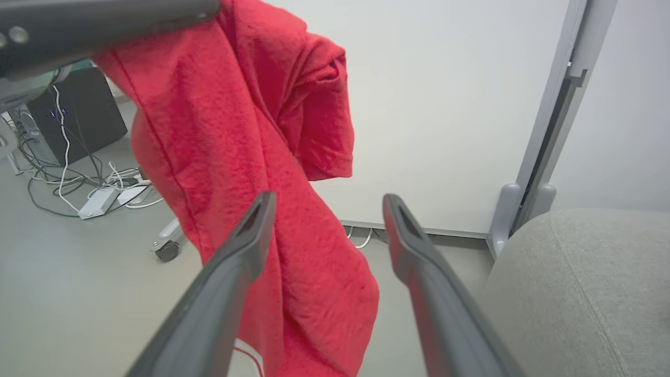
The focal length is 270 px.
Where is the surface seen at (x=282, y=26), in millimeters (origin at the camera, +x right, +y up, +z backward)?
(-22, 69, -114)

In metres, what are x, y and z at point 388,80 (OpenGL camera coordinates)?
(0.114, 0.232, -0.579)

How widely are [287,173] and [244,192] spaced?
0.022m

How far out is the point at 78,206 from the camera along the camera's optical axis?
1090 mm

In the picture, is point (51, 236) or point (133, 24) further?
point (51, 236)

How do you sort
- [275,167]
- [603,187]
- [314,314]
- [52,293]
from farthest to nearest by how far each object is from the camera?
[52,293]
[603,187]
[314,314]
[275,167]

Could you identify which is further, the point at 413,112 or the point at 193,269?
the point at 193,269

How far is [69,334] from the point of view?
616 millimetres

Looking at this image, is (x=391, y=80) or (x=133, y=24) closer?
(x=133, y=24)

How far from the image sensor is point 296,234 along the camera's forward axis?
13.8 cm

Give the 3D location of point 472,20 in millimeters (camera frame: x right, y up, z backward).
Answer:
(254, 312, -491)

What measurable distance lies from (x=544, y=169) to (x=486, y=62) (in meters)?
0.286

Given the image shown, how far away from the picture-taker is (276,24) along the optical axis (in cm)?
11.3

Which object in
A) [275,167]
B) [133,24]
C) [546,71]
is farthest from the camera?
[546,71]

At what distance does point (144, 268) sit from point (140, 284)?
0.061m

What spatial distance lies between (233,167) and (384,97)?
540 mm

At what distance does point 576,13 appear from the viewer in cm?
45.0

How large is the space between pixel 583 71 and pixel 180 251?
3.637 ft

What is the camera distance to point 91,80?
1.491 meters

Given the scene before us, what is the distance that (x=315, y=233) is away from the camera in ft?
0.476

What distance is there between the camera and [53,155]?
133.7cm

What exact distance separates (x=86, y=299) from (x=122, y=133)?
1.450 meters

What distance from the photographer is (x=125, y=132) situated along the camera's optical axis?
1763 millimetres
